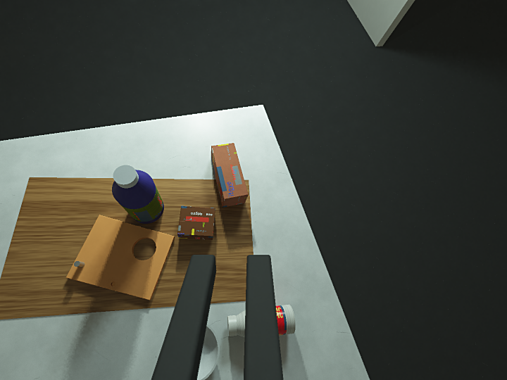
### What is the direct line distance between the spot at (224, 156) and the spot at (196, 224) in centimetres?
14

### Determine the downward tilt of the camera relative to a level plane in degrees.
66

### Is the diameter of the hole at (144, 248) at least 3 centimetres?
Yes.

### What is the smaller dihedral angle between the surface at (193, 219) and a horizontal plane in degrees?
0

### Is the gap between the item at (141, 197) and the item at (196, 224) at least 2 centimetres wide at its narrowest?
Yes.

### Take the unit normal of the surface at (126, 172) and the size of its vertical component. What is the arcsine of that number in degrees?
90

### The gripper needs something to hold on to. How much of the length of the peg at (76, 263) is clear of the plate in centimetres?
2

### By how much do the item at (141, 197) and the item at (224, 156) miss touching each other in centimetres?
11

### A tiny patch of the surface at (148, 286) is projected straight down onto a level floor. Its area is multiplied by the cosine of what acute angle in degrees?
0

